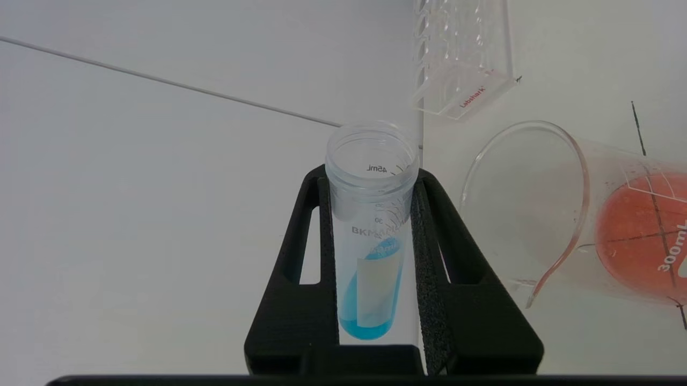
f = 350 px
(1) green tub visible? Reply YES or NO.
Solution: NO
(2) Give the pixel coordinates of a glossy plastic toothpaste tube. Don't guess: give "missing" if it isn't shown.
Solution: missing
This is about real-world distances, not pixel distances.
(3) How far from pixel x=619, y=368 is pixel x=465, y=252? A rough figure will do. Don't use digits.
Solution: Twenty centimetres
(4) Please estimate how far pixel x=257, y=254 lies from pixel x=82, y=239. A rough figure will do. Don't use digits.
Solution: Seventeen centimetres
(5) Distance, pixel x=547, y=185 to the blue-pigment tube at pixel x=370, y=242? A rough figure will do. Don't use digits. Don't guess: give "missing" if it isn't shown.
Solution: Nineteen centimetres
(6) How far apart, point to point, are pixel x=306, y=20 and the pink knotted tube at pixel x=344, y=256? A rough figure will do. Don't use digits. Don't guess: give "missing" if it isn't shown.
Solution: missing
